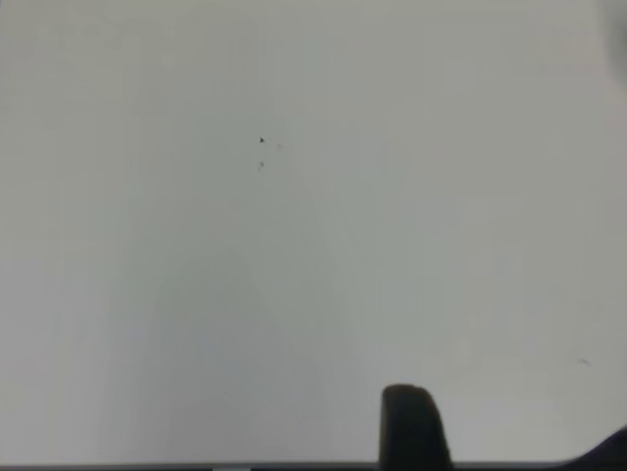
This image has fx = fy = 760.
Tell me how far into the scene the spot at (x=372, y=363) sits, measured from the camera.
Roughly 49.0 cm from the viewpoint.

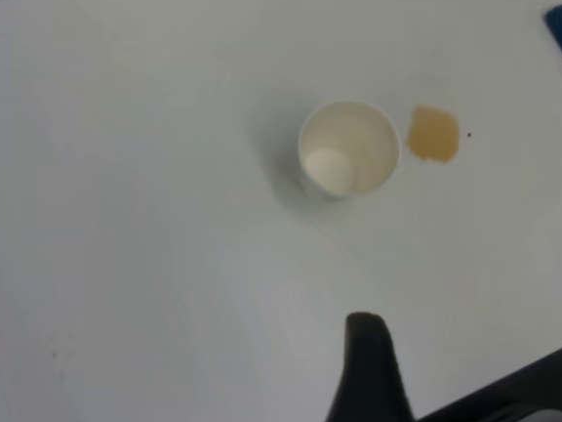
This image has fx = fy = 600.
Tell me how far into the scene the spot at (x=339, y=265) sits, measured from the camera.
Roughly 61.6 cm from the viewpoint.

